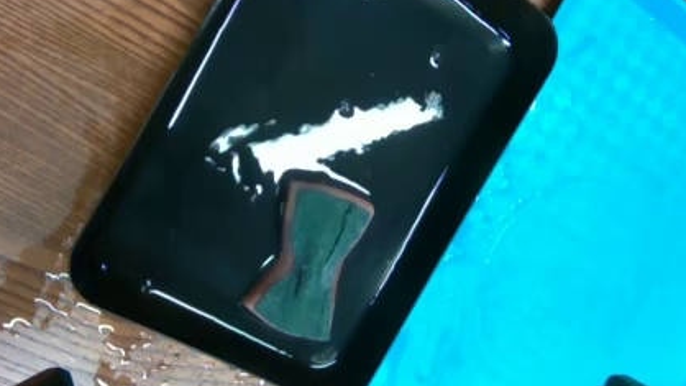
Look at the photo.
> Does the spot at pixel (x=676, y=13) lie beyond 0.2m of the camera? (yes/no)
Yes
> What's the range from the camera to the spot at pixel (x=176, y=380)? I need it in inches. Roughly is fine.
13in.
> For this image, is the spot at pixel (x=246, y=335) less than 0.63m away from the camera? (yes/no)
Yes
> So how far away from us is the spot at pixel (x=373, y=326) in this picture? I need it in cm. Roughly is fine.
About 34cm from the camera.
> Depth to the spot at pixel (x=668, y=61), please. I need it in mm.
Estimated at 392mm.
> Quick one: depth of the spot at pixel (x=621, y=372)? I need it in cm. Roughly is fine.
About 42cm from the camera.
